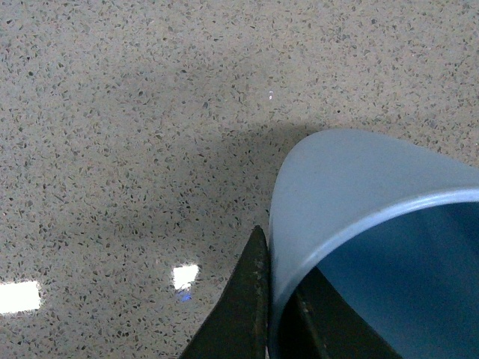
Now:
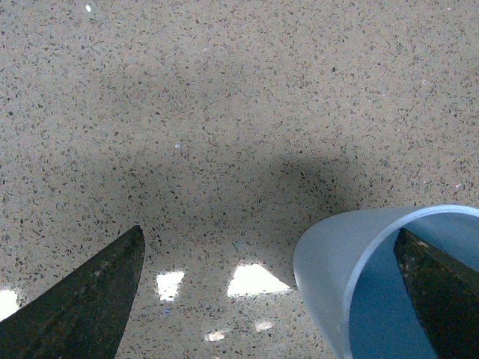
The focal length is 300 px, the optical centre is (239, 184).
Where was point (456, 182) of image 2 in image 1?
out of view
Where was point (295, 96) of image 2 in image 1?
[331, 50]
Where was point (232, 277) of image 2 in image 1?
hidden
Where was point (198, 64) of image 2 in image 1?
[226, 18]
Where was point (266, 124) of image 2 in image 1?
[301, 81]
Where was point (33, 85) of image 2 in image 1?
[53, 43]
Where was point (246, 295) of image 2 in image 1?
hidden
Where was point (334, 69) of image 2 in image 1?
[374, 21]
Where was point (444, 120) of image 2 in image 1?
out of view
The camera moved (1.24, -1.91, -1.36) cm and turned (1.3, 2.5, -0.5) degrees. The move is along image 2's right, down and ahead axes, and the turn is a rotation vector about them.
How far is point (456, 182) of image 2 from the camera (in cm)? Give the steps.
In image 1: out of view, so can't triangulate
Depth ≈ 21.3 cm
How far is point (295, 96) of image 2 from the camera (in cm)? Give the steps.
In image 1: (331, 50)
Lens distortion: small
Without the rotation = (331, 50) rotated by (-1.3, -2.5, 0.5) degrees = (317, 60)
Parallax in y = 60 - 96 = -36 px
Pixels from centre = 60 - 184 = -124 px
Depth = (focal length × move down - pixels from centre × move ahead) / parallax = (300 × (-1.91) - (-124) × (-1.36)) / (-36) = (-573 - 168.64) / (-36) = -741.64 / (-36) = 20.6 cm
